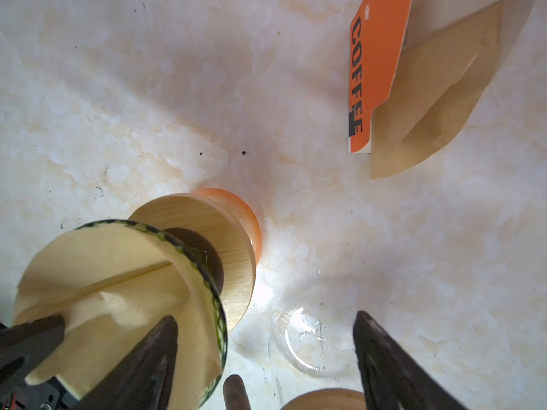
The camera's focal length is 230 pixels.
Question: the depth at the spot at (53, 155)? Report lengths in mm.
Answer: It's roughly 258 millimeters from the lens.

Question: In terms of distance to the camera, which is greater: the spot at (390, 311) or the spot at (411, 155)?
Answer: The spot at (390, 311) is farther.

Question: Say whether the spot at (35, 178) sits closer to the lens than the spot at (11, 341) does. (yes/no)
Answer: No.

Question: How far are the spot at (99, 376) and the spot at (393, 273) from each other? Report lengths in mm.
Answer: ~246 millimeters

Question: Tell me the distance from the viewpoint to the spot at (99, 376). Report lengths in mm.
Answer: The camera is 115 millimeters from the spot at (99, 376).

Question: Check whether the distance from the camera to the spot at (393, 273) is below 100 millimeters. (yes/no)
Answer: No.

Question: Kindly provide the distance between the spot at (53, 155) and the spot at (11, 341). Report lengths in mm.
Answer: About 253 millimeters apart.

